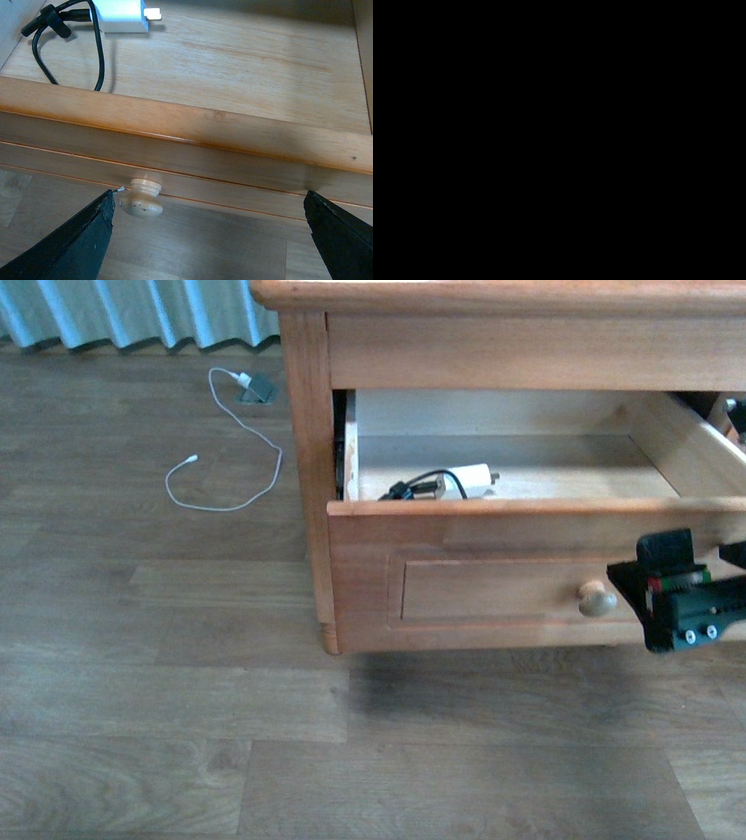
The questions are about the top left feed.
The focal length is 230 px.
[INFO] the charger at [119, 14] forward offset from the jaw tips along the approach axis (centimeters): 14.2
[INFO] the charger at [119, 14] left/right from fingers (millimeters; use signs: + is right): -64
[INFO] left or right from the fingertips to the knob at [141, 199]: left
